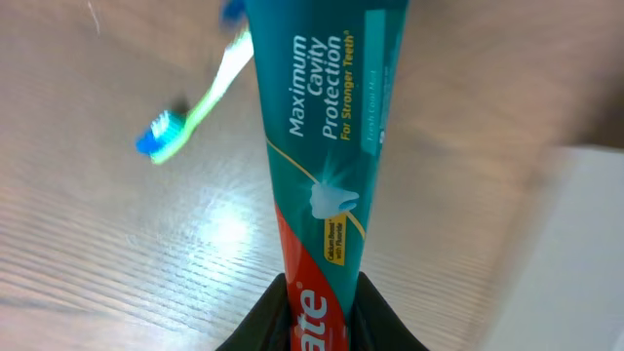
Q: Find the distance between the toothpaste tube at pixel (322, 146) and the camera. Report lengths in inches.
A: around 2.4in
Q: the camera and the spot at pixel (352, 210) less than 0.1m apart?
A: yes
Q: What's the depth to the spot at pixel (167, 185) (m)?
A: around 0.199m
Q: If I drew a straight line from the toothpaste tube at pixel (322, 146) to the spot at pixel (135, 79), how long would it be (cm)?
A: around 16.9cm
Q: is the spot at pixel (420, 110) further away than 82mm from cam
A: yes
